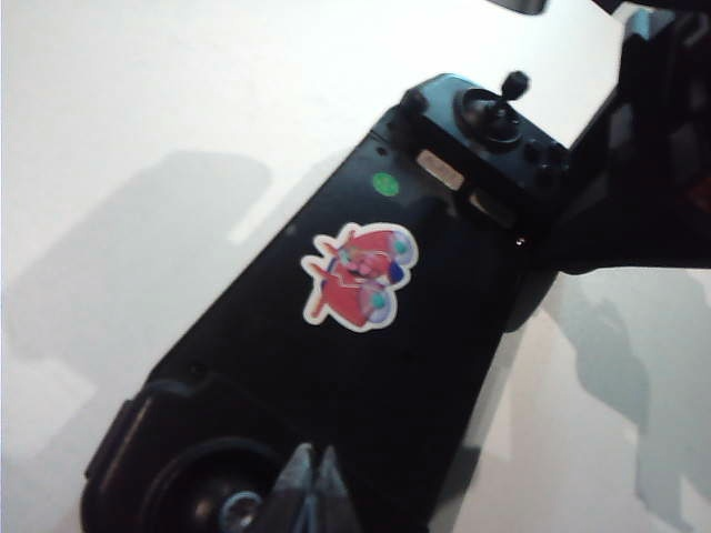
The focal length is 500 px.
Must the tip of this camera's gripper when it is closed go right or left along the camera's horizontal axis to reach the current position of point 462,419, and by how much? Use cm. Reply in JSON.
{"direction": "right", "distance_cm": 3.8}

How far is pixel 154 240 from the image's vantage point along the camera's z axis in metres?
0.171

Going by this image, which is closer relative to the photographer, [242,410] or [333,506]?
[333,506]

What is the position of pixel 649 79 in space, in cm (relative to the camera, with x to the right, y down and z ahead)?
(9.3, -6.2, 16.5)

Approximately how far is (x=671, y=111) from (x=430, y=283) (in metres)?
0.090

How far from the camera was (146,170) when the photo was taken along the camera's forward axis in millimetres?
182

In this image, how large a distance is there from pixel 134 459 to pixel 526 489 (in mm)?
136

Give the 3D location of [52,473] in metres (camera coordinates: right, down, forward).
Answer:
(-0.081, 0.053, 0.131)

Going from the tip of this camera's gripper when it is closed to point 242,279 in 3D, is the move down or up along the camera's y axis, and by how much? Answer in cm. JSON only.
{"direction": "up", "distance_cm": 3.5}

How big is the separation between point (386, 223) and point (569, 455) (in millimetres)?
115

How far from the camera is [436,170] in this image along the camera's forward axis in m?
0.193

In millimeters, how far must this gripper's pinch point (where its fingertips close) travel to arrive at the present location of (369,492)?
37

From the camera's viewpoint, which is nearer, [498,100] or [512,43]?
[498,100]

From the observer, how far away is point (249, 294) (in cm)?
14.2

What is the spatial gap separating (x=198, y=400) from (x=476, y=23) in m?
0.290

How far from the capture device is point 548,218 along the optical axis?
0.193m

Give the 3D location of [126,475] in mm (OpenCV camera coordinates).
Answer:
(-49, 43, 104)

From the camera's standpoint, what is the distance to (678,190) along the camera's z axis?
145mm

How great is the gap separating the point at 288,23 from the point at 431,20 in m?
0.096

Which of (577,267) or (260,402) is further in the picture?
(577,267)

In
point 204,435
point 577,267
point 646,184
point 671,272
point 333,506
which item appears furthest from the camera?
point 671,272

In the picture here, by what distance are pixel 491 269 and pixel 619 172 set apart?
0.166ft

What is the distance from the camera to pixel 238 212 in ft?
0.618

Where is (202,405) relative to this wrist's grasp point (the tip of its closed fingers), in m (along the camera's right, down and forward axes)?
(-0.028, -0.006, 0.022)

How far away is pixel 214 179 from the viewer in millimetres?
191

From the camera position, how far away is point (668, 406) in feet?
0.747

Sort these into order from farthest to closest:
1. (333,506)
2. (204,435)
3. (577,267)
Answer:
1. (577,267)
2. (204,435)
3. (333,506)
